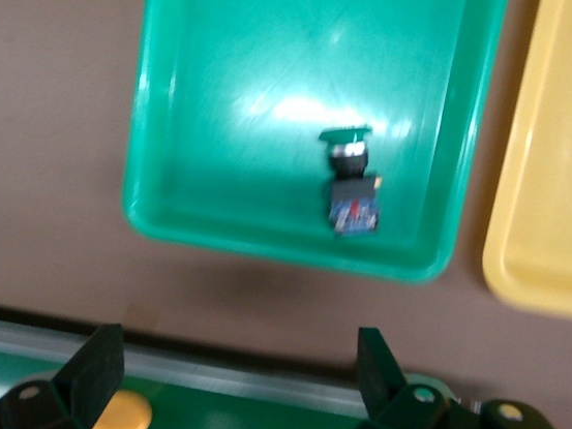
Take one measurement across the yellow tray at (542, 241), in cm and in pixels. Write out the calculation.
Physical size ≈ 21.5 cm
Opposite edges: (540, 1), (540, 310)
Size in the image = 310 − 1 = 309 px
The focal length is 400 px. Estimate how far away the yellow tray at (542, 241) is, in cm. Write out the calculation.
Distance from the camera = focal length × physical size ÷ size in the image = 400 × 21.5 ÷ 309 = 27.8 cm
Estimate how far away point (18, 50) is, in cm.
32.4
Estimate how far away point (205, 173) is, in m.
0.32
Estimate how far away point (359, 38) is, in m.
0.30
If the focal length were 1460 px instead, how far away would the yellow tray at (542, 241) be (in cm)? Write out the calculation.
Distance from the camera = focal length × physical size ÷ size in the image = 1460 × 21.5 ÷ 309 = 101.6 cm
